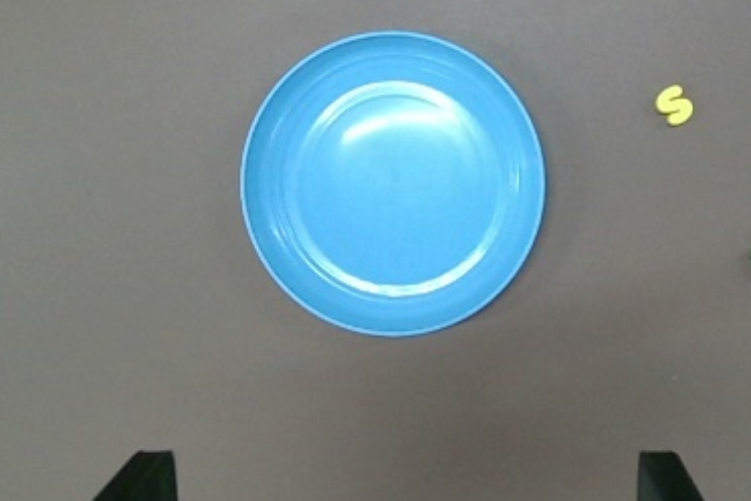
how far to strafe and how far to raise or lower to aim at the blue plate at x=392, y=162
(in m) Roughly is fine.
Jog 0.03 m to the left and 0.04 m up.
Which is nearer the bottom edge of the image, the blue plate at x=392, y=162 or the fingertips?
The fingertips are closer to the bottom edge than the blue plate at x=392, y=162.
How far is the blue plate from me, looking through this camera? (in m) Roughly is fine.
Depth: 0.52 m.
